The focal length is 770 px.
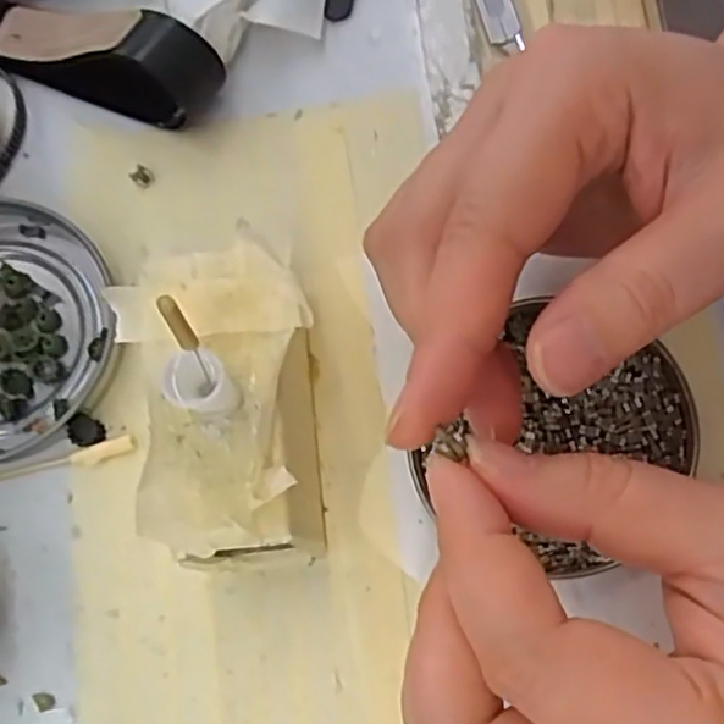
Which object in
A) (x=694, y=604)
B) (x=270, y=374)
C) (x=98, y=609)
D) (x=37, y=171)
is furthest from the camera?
(x=37, y=171)

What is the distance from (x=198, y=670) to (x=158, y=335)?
0.09 m

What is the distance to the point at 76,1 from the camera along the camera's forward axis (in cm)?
28.7

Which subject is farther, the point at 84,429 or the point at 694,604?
the point at 84,429

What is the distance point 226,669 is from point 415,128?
0.17m

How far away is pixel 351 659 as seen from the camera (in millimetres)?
212

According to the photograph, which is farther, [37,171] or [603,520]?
[37,171]

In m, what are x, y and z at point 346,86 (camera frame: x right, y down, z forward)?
(-0.001, -0.085, 0.266)

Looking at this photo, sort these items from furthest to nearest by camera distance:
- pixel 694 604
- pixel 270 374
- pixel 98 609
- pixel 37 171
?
pixel 37 171, pixel 98 609, pixel 270 374, pixel 694 604

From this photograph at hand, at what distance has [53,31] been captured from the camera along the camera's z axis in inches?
11.11

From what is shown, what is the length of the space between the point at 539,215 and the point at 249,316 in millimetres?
89

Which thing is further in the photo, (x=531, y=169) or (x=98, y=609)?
(x=98, y=609)

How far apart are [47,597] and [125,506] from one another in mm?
33

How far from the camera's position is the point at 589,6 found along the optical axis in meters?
0.26

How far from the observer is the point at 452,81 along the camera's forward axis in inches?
10.27

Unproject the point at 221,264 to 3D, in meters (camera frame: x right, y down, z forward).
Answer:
(-0.033, -0.023, 0.218)

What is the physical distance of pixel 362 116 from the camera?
0.26m

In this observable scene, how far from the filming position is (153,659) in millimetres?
224

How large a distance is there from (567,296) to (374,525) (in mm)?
100

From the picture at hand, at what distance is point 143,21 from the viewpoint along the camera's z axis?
25.8 cm

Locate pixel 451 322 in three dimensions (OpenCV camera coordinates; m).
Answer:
(0.018, -0.007, 0.147)

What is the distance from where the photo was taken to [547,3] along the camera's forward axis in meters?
0.26

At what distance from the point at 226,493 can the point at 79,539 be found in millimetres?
64
